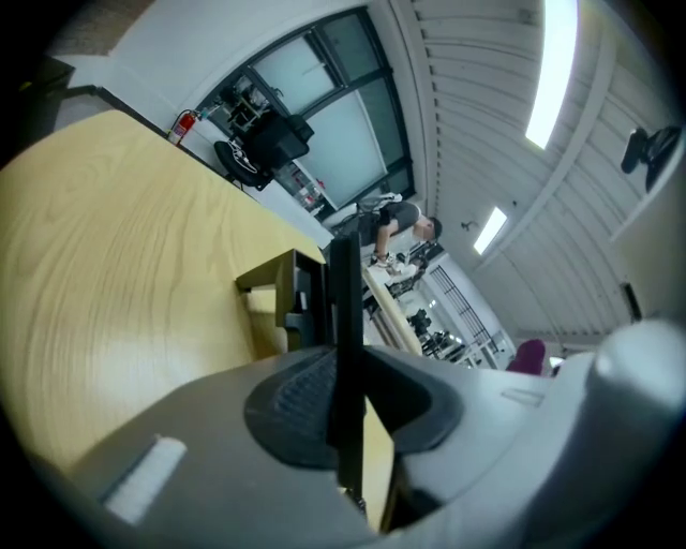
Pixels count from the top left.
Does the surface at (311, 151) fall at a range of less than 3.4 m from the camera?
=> Yes.
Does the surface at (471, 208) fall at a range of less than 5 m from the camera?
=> Yes.
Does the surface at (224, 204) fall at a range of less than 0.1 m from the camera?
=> No.
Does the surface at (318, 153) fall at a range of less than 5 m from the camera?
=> Yes.
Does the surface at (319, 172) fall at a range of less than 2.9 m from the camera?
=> Yes.
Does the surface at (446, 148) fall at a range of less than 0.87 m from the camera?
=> No.
